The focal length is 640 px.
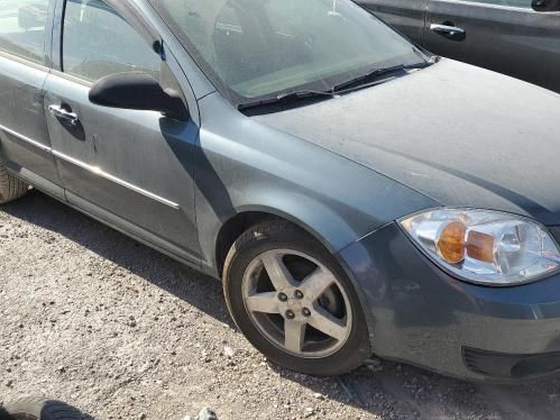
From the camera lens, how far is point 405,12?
5.00 metres

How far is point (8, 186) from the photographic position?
13.9 ft

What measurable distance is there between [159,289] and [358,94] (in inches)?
57.1

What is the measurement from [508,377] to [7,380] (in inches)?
82.0

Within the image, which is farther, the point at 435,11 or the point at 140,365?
the point at 435,11

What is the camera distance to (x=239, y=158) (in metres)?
2.57

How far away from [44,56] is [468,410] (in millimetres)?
2724

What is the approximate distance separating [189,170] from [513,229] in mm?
1339

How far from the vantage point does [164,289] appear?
338 cm

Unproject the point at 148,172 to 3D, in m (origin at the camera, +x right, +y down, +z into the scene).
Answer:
(-0.60, -0.17, 2.94)

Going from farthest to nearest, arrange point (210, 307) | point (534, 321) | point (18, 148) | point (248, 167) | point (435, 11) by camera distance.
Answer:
1. point (435, 11)
2. point (18, 148)
3. point (210, 307)
4. point (248, 167)
5. point (534, 321)

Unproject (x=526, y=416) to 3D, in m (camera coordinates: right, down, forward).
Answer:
(0.95, 0.79, 2.45)

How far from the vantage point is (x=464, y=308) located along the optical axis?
216 cm

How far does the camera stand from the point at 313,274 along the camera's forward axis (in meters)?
2.49

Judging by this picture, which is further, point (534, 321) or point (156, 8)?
point (156, 8)

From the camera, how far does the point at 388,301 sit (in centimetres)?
226

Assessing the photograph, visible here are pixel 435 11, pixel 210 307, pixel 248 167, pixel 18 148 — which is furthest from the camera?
pixel 435 11

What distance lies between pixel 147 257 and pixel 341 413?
163 centimetres

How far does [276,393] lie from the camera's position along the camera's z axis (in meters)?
2.64

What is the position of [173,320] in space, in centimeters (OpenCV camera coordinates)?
(-52, 54, 312)

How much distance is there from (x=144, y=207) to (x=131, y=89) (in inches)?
26.1

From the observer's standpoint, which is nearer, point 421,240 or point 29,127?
point 421,240

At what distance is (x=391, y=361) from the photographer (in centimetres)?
258
